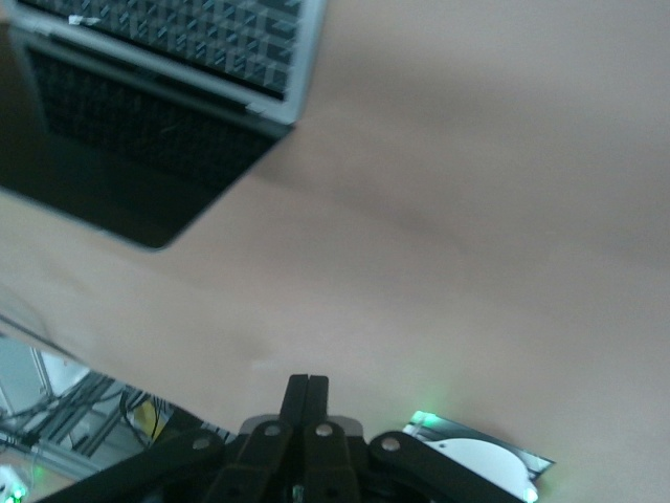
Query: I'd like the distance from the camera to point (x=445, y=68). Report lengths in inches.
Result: The camera is 12.5 in from point (x=445, y=68).
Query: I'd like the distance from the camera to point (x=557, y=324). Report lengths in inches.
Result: The camera is 16.6 in from point (x=557, y=324).
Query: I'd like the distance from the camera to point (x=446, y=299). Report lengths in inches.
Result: The camera is 17.3 in from point (x=446, y=299).
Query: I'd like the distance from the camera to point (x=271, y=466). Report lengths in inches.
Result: The camera is 3.8 in from point (x=271, y=466).
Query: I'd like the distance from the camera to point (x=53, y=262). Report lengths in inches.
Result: The camera is 22.9 in from point (x=53, y=262).
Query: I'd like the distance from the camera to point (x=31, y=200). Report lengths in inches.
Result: The camera is 8.4 in from point (x=31, y=200).
